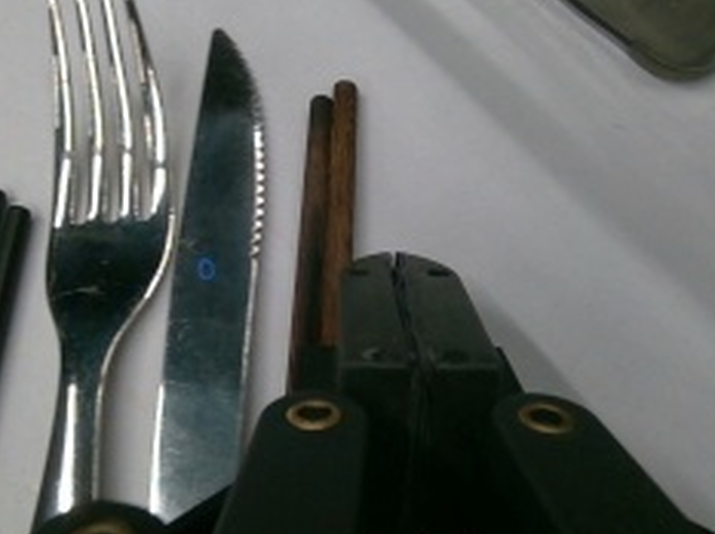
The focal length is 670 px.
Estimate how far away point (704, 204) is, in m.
0.117
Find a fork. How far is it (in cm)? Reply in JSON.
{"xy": [96, 250], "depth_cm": 12.2}
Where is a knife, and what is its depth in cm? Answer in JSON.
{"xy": [213, 305], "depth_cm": 11.5}
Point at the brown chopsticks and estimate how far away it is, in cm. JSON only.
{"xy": [326, 219], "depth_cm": 12.2}
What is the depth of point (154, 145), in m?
0.131
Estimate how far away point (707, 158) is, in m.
0.121
